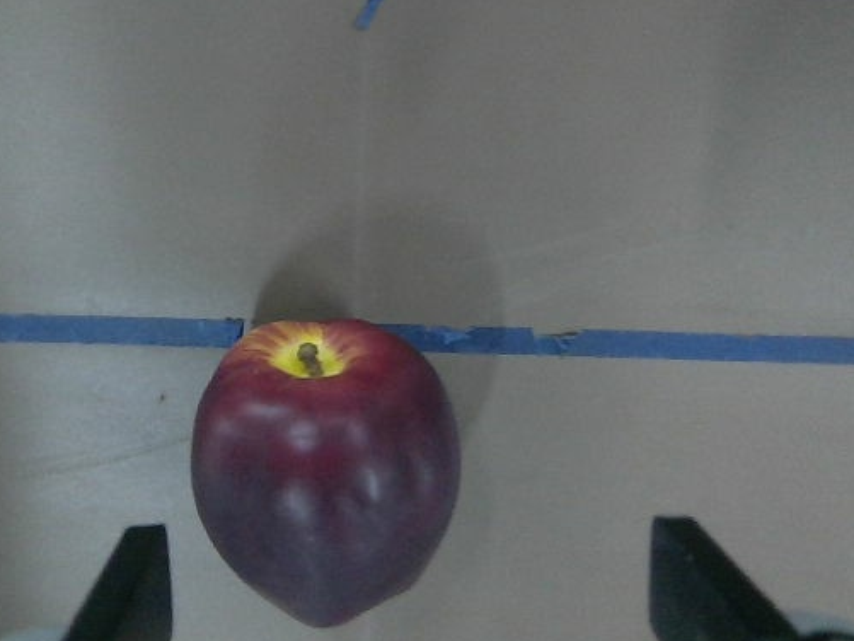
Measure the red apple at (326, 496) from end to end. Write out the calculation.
Physical size ~ 8.5 cm
Opposite edges: (319, 322), (332, 624)
Apparent size = sqrt((332 - 319)**2 + (624 - 322)**2) = 302 px
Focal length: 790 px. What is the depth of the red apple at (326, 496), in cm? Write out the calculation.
Distance from the camera = focal length * physical size / apparent size = 790 * 8.5 / 302 = 22.2 cm
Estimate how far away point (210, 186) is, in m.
0.25
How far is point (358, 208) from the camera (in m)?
0.25
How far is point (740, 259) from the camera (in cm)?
25.6
